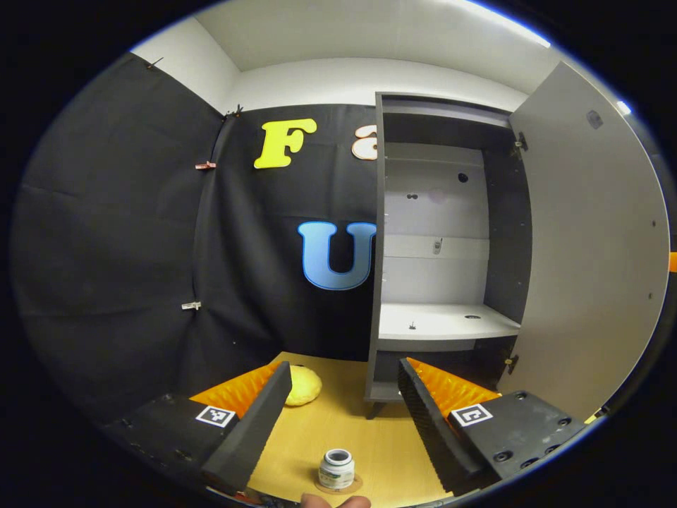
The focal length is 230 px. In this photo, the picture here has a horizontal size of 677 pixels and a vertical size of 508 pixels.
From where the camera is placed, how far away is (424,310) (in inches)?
22.66

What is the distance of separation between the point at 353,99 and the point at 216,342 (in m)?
1.49

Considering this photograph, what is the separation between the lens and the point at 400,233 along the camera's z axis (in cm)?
66.8

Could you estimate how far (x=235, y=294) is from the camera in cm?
89.1

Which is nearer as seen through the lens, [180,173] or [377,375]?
[377,375]

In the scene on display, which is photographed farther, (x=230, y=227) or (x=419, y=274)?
(x=230, y=227)

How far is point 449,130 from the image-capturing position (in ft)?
1.58

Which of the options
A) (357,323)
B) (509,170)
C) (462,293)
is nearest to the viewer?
(509,170)

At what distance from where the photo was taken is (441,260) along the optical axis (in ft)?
2.10

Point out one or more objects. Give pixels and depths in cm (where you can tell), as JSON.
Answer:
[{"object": "dark cabinet", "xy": [443, 247], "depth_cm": 63.5}, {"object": "small white bottle", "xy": [336, 469]}, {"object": "table", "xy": [345, 423], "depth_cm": 44.1}]

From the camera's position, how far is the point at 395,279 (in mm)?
672

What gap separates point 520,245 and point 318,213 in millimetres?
697

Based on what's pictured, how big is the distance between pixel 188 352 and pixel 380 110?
1173 mm

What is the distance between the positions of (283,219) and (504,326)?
0.84 m

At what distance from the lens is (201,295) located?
2.787 ft

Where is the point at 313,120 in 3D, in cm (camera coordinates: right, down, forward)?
(-11.9, -70.1, 87.0)

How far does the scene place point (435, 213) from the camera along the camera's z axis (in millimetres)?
646

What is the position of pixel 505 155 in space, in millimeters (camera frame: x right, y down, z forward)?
(457, -311, 439)
